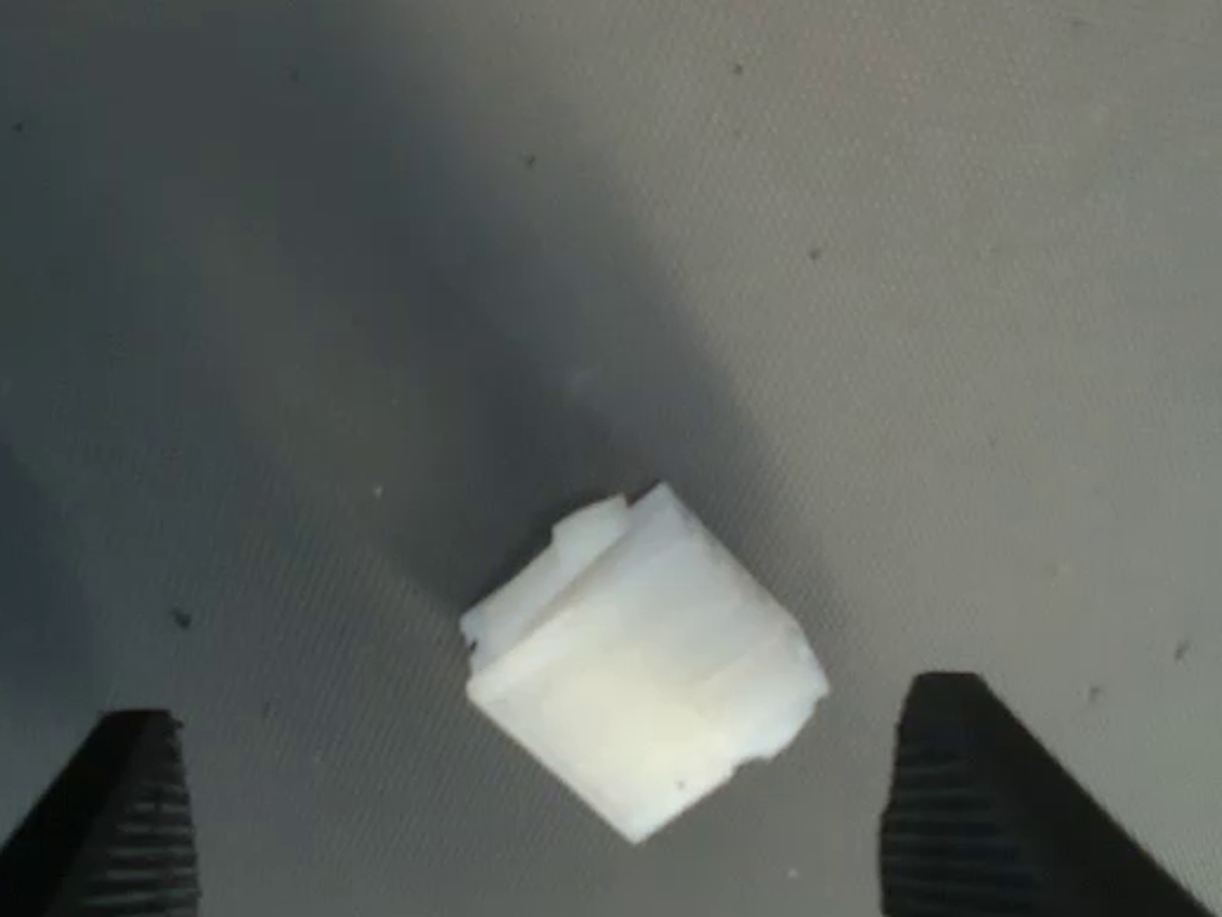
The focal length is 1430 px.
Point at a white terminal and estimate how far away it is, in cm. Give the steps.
Position in the image: (637, 660)
Edges: (535, 559), (736, 765)
Span in the image = sqrt((736 - 535)**2 + (765 - 559)**2) = 288 px
True span ~ 2.6 cm
Depth = focal length * true span / span in the image = 1430 * 2.6 / 288 = 12.9 cm
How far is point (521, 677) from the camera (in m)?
0.124
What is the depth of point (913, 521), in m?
0.131
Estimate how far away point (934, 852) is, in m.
0.103
